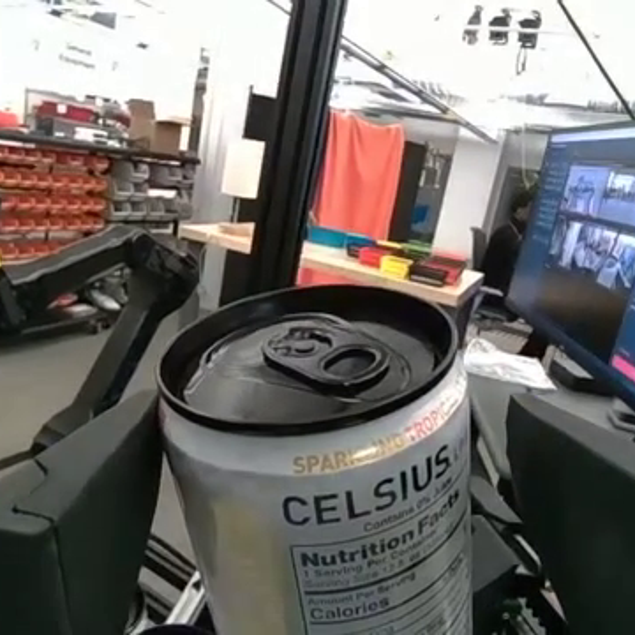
(1) Give the horizontal offset in the image from the fingertips to the can seen at (313, 411). Answer in centimetres. Number only. Positive means left.
Solution: +0.7
(2) Estimate depth: the can seen at (313, 411). Answer in centimetres. Number only.
Solution: 9.0
